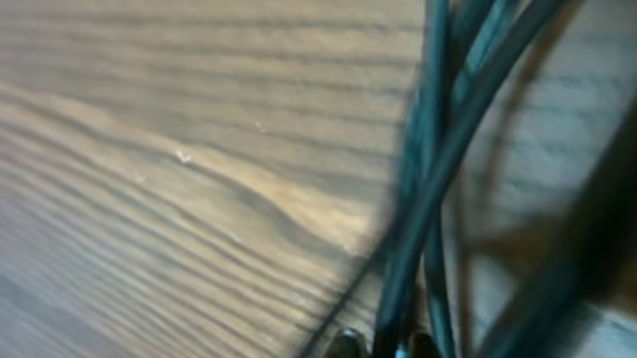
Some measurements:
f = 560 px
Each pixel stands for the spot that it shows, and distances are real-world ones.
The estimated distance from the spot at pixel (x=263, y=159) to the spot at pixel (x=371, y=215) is 3.2 centimeters.
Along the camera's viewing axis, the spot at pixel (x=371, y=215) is 12.7 centimeters out.
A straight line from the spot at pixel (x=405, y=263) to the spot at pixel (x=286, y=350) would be 5.0 centimeters long.
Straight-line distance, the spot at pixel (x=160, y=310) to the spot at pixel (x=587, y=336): 12.2 centimeters.
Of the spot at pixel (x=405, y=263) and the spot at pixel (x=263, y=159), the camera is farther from the spot at pixel (x=263, y=159).
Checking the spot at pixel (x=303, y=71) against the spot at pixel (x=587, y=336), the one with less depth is the spot at pixel (x=587, y=336).
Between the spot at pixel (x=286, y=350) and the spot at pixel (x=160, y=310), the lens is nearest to the spot at pixel (x=286, y=350).
